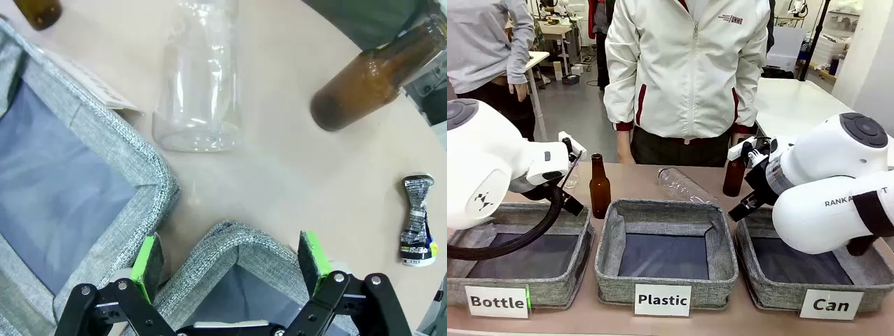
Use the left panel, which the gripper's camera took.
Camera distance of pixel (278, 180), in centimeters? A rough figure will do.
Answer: Around 28 centimeters.
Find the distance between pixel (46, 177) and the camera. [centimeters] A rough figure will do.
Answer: Around 24 centimeters.
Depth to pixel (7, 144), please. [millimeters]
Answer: Around 232 millimeters.
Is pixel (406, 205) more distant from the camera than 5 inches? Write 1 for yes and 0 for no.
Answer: 1
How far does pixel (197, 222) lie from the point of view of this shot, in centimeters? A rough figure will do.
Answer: Around 26 centimeters.
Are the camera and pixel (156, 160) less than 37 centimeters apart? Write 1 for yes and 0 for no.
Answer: 1
